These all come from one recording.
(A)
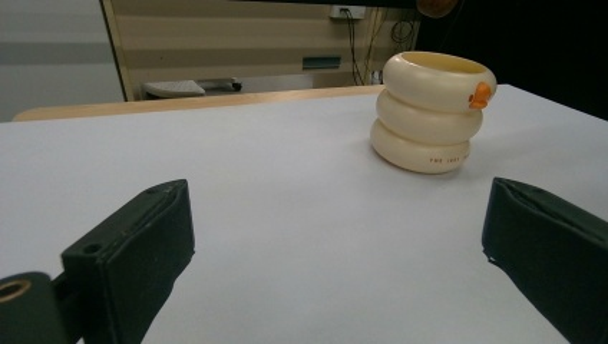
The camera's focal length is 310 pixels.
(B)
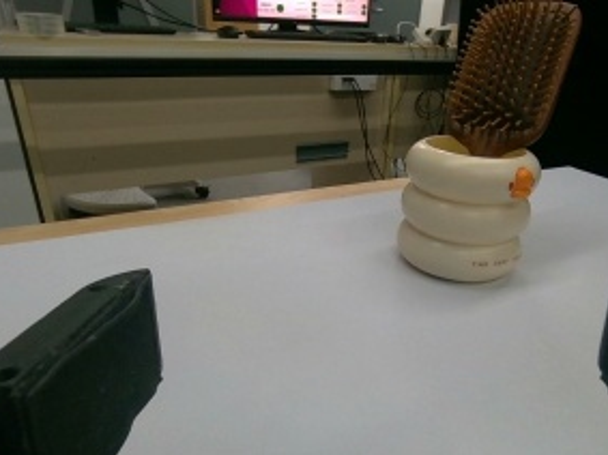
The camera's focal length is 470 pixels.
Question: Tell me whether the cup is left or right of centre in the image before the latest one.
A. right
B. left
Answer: A

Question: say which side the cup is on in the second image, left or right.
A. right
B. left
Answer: A

